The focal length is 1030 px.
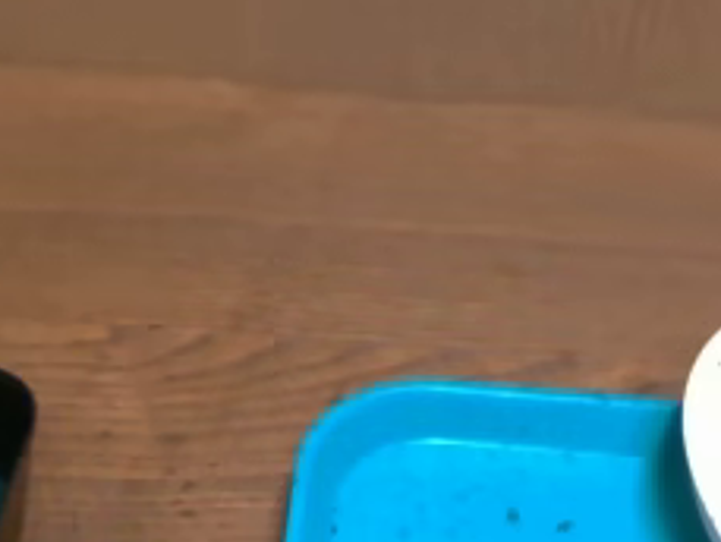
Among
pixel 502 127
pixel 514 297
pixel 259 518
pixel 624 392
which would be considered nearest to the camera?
pixel 259 518

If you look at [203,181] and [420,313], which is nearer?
[420,313]

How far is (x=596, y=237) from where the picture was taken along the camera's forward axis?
491 mm

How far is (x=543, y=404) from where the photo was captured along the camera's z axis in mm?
357

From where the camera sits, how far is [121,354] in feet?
1.273

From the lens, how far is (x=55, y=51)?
613 millimetres

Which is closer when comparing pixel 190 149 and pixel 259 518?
pixel 259 518

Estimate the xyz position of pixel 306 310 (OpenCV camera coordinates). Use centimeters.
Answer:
(-2.2, 1.6, 42.2)

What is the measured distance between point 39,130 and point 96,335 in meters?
0.185

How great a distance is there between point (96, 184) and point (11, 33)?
17.2 cm

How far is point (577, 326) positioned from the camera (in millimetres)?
428

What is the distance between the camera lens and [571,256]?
47.5 cm

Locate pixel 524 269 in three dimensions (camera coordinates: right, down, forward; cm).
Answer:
(7.4, -0.1, 46.1)

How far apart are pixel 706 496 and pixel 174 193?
291 millimetres

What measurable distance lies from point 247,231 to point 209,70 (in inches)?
7.23

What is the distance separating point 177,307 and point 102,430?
0.251 feet

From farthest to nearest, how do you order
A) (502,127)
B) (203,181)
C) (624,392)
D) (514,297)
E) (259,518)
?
(502,127) → (203,181) → (514,297) → (624,392) → (259,518)

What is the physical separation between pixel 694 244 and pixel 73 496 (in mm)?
313

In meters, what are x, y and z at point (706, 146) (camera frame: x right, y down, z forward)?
(0.202, -0.073, 0.590)

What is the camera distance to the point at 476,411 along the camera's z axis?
1.169 ft

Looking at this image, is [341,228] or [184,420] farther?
[341,228]

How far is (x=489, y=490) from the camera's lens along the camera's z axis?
33.8 centimetres

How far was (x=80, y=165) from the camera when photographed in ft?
1.677
